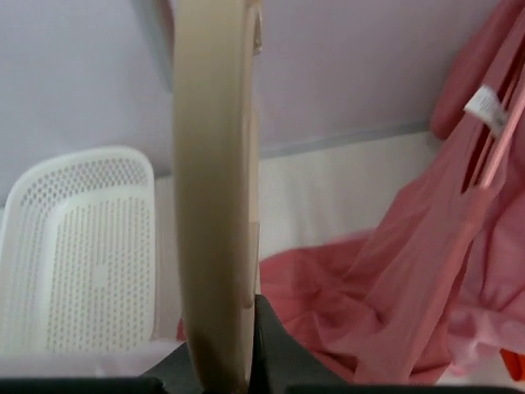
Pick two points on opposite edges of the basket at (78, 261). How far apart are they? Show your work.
Physical size ~ 30.4 cm
Opposite edges: (71, 154), (71, 352)
Size in the image = 352 - 154 = 198 px
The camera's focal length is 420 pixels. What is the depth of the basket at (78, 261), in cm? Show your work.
Distance = focal length * physical size / size in the image = 420 * 30.4 / 198 = 64.5 cm
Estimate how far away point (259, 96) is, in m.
0.595
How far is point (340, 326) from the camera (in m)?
0.497
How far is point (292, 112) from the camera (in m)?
0.634
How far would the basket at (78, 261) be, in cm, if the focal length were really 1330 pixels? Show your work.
Distance = focal length * physical size / size in the image = 1330 * 30.4 / 198 = 204.2 cm
